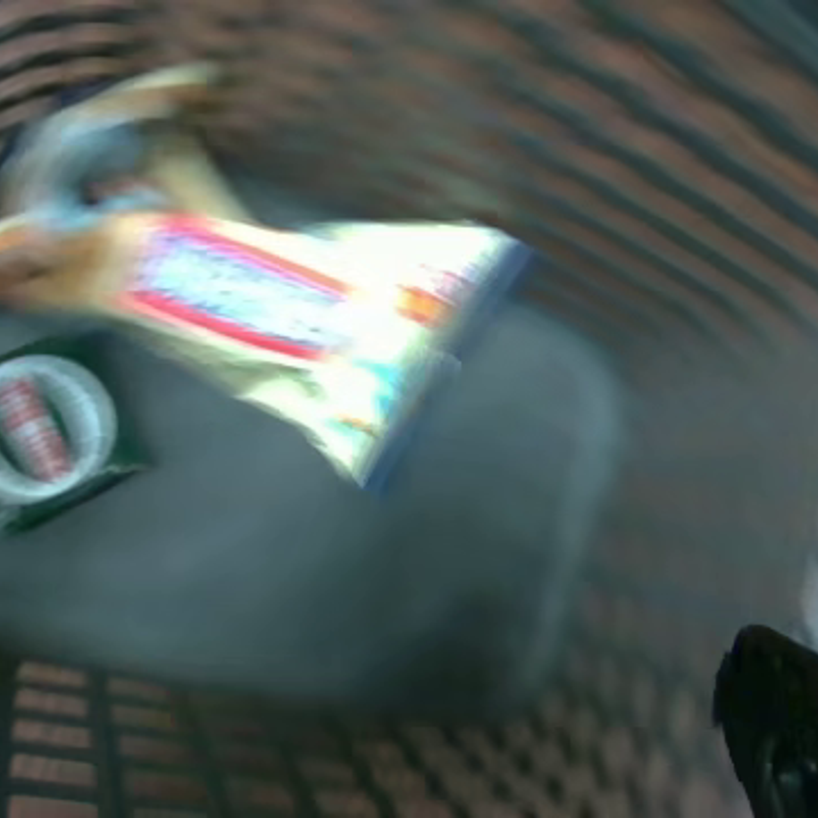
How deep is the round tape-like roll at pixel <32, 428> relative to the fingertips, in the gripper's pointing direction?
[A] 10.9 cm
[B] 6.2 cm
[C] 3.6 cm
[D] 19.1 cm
D
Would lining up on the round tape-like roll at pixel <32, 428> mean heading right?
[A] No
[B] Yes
A
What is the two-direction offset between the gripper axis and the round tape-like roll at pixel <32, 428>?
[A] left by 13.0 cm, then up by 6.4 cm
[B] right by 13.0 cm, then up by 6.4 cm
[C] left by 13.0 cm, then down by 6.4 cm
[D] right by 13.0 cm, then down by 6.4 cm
C
